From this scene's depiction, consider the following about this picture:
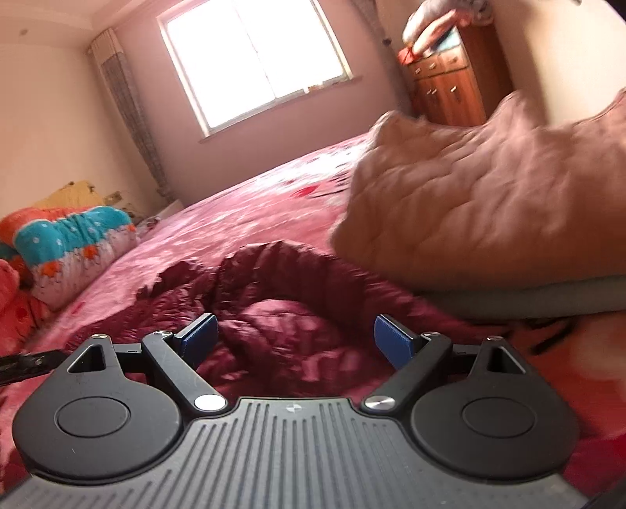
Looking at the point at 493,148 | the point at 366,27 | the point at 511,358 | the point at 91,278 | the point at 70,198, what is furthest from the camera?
the point at 366,27

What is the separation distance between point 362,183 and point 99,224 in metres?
1.221

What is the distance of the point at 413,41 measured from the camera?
1.396 m

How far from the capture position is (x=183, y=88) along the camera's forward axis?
6.891 feet

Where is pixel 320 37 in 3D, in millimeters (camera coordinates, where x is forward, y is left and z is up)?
(2016, -103, 1979)

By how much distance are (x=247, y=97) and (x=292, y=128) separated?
517 mm

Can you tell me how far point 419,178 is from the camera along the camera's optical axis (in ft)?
0.835

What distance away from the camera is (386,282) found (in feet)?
0.763

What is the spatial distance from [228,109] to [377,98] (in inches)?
52.60

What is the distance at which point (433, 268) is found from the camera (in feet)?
0.733

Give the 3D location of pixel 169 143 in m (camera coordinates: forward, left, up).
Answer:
(2.303, 1.299, 1.069)

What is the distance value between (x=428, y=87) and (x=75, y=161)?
2731 millimetres

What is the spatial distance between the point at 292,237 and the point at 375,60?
2.384 meters

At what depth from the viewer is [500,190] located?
199 millimetres

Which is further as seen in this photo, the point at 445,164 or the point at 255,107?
the point at 255,107

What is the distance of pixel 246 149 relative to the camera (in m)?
2.377

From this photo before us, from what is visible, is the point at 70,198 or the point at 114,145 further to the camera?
the point at 114,145

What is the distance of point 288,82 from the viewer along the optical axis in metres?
2.206

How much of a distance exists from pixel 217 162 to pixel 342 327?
2.500 metres

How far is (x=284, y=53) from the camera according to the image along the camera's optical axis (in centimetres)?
208.7

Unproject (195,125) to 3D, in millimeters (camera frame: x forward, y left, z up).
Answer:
(2260, 1027, 1204)

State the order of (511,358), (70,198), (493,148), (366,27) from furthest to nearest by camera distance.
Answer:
(366,27) → (70,198) → (493,148) → (511,358)

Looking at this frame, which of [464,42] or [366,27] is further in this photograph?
[366,27]
